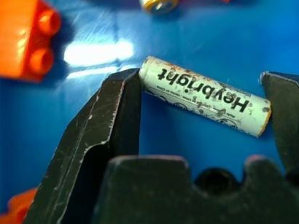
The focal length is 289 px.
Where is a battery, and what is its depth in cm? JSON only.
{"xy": [205, 96], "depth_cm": 10.0}
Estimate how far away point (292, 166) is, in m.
0.089
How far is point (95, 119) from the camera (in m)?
0.071
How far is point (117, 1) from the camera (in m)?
0.118
